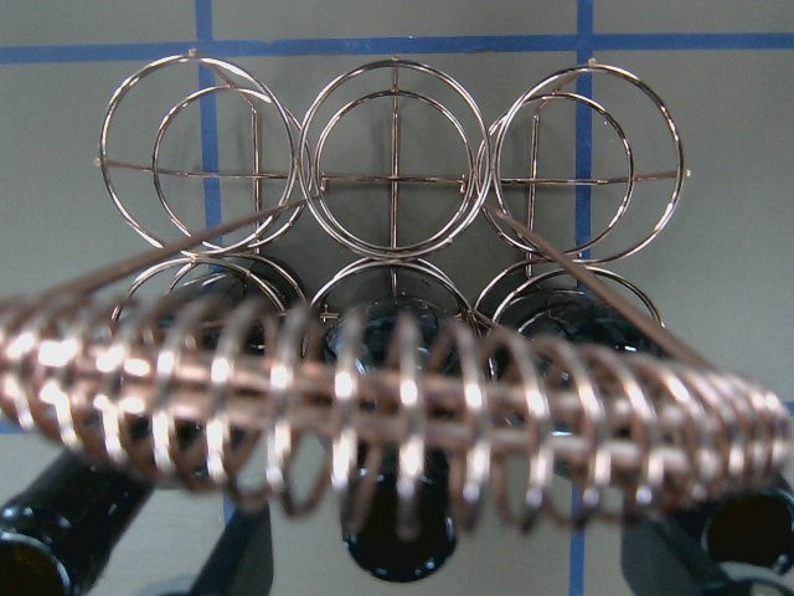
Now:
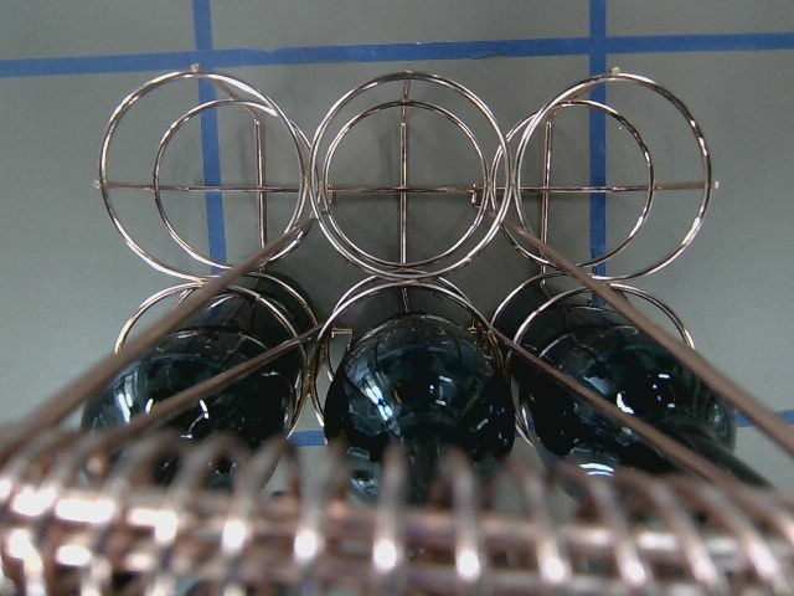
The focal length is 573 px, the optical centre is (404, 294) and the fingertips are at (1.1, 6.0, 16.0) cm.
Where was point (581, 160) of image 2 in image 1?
[568, 155]
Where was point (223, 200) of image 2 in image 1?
[221, 186]
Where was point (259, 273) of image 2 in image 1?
[253, 255]
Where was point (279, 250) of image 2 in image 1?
[271, 230]
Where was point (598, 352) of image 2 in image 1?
[569, 323]
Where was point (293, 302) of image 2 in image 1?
[285, 284]
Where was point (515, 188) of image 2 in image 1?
[495, 172]
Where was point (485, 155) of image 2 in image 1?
[470, 143]
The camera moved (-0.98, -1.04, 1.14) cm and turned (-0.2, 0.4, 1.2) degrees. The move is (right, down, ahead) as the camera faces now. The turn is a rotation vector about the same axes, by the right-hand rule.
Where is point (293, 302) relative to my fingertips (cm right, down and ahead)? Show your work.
In image 1: (285, 284)
Lens distortion: small
With the camera's turn undone = (285, 284) rotated by (0.2, -0.4, -1.2) degrees = (281, 285)
Shift in y = 285 − 302 = -17 px
Pixels from centre = 285 − 294 = -9 px
Depth = (focal length × move down − pixels from centre × move ahead) / shift = (573 × (-1.04) − (-9) × 1.14) / (-17) = (-595.92 − (-10.26)) / (-17) = -585.66 / (-17) = 34.5 cm
Right of the camera = (x − centre x) × depth / focal length = (293 − 404) × 34.5 / 573 = -6.7 cm
Down from the camera = (y − centre y) × depth / focal length = (302 − 294) × 34.5 / 573 = 0.5 cm
From the fingertips = (right, down, depth) − fingertips = (-6.7, 0.5, 34.5) − (1.1, 6.0, 16.0) = (-7.8, -5.5, 18.5) cm
Between the fingers? no
